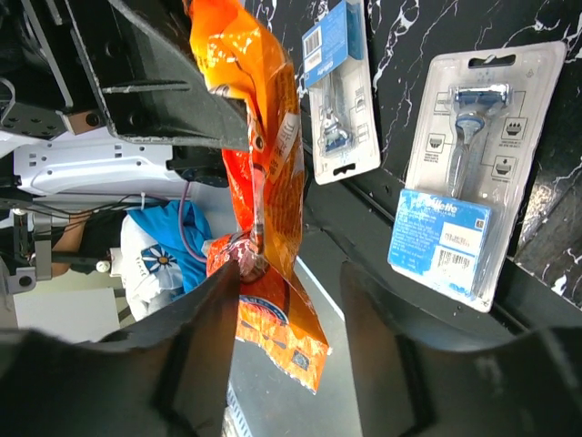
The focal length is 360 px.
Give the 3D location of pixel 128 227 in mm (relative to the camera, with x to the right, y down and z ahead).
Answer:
(-379, 11, 810)

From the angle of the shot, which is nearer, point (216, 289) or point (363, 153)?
point (216, 289)

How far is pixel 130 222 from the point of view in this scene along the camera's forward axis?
0.81m

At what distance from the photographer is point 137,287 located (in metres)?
0.75

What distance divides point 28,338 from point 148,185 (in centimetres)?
76.6

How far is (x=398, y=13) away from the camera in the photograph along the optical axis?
346 mm

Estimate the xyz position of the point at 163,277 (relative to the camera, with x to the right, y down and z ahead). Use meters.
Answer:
(-0.275, 0.114, 0.742)

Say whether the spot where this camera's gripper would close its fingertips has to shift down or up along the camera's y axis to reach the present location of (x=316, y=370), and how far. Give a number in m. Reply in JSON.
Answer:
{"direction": "down", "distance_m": 0.047}

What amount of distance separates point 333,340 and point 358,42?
1.108 feet

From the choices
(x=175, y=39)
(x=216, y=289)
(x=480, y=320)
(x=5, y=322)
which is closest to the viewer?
(x=216, y=289)

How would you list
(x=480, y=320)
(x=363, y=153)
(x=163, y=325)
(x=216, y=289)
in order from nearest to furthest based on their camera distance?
(x=163, y=325) < (x=216, y=289) < (x=480, y=320) < (x=363, y=153)

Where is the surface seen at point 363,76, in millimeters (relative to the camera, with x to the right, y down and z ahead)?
(74, -158, 383)

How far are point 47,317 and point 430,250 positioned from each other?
2.58 meters

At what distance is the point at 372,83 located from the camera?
0.38 metres

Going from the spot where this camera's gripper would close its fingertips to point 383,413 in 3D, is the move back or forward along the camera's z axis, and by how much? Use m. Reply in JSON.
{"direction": "back", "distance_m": 0.070}

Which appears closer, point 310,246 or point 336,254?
point 336,254

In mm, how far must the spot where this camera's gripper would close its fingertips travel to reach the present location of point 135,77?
110

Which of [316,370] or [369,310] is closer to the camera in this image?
[369,310]

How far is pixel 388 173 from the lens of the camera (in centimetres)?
36.2

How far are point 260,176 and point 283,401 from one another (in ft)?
1.55

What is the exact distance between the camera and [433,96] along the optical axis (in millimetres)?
311

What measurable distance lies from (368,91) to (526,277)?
0.23 m

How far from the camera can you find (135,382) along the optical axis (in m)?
0.05

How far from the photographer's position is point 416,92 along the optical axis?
13.01 inches

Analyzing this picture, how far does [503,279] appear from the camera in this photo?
27.1 centimetres

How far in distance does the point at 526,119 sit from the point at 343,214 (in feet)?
0.67

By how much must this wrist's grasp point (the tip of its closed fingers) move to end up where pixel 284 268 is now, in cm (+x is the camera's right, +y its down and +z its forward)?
(-0.3, 0.0, 0.2)
